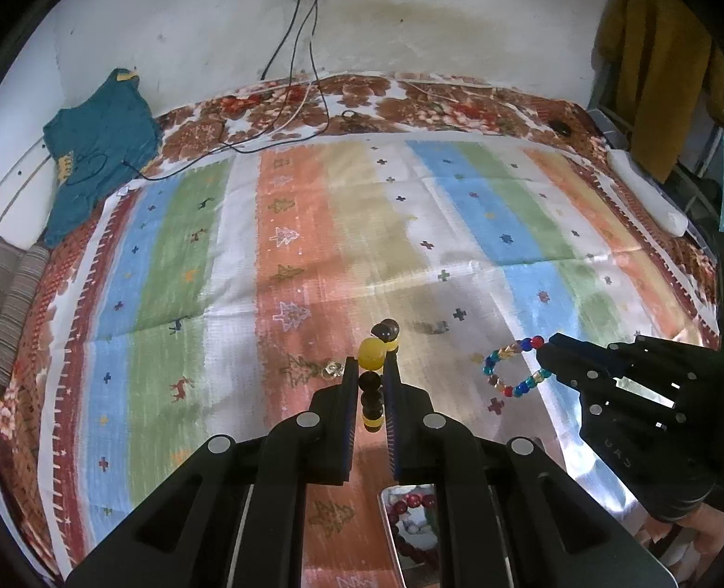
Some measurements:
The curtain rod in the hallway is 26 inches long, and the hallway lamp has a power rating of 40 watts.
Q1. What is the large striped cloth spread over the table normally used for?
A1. Covering a table

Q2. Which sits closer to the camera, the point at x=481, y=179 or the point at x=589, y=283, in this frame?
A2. The point at x=589, y=283

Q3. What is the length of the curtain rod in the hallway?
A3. The curtain rod in the hallway is 26 inches long.

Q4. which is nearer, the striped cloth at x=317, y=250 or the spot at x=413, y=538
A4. The spot at x=413, y=538

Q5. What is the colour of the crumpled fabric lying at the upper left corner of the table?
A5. Dark teal

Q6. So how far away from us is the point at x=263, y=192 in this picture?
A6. 44.1 cm

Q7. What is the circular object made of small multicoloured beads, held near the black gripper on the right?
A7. It is a beaded bracelet.

